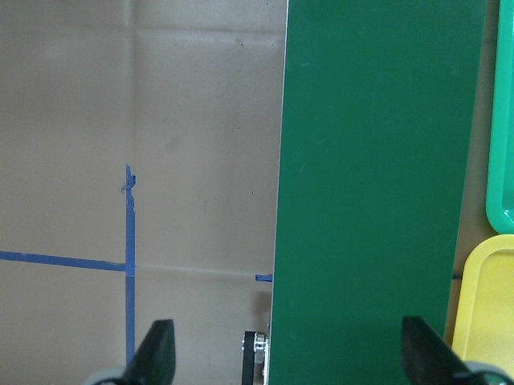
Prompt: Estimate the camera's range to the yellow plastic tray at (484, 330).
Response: I'd estimate 38.2cm.

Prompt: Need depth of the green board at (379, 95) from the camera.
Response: The camera is 29.0cm from the green board at (379, 95).

